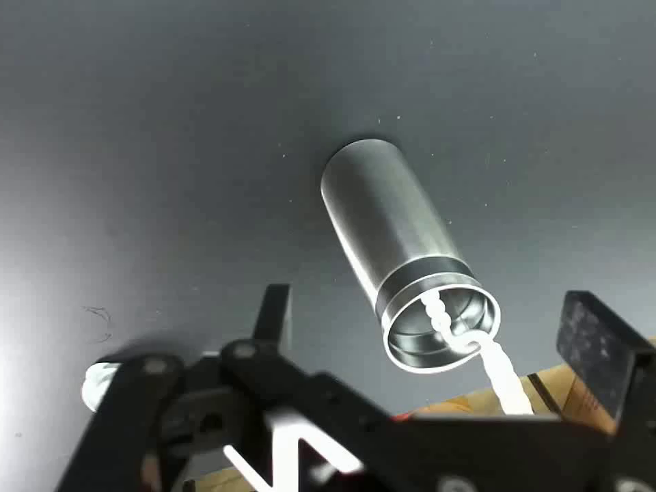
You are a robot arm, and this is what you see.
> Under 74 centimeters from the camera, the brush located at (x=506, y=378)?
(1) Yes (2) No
1
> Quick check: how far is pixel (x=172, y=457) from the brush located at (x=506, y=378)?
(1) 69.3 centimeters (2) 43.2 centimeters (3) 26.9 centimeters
3
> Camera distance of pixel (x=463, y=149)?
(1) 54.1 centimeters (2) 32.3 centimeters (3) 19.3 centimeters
1
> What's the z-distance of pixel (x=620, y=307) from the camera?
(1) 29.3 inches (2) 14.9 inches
1
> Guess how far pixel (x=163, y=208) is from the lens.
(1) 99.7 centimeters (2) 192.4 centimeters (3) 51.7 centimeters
3
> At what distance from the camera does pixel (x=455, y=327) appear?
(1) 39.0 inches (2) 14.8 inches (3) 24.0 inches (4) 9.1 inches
2
